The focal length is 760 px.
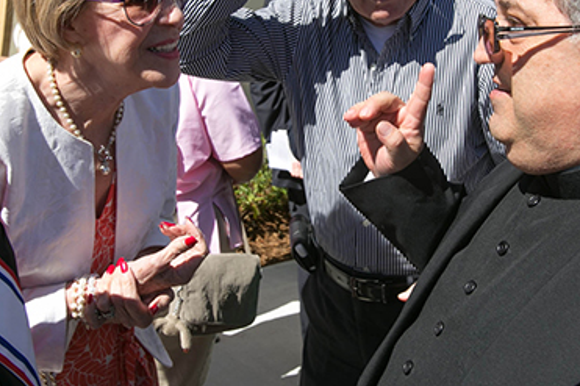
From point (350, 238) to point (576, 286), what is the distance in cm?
131

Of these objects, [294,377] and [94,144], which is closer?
[94,144]

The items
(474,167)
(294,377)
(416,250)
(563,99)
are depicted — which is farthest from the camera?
(294,377)

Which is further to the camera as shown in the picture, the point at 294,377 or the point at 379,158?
the point at 294,377

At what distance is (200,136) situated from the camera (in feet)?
11.0

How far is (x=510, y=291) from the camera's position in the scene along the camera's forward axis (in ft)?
4.86

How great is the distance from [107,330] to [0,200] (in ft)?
1.59

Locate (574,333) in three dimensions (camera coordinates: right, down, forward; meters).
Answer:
(0.48, 0.24, 1.28)

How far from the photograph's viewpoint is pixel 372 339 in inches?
104

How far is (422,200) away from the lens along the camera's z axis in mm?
2014

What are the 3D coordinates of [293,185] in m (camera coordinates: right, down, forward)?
(0.02, -0.04, 3.87)

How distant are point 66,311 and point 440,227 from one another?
1.02 m

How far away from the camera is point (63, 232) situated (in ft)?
7.10

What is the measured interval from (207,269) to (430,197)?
0.99m

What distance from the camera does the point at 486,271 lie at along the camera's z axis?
5.31ft

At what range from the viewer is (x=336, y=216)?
2.65 metres

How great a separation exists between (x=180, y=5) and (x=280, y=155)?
5.97 ft

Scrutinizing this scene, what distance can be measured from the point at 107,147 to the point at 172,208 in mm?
369

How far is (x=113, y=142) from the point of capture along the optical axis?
230cm

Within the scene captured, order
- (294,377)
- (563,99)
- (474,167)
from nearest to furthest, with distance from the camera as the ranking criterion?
(563,99), (474,167), (294,377)

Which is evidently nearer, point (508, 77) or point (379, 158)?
point (508, 77)

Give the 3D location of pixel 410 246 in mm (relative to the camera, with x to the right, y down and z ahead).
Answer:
(325, 142, 2053)

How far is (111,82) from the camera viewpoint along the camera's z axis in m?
2.16
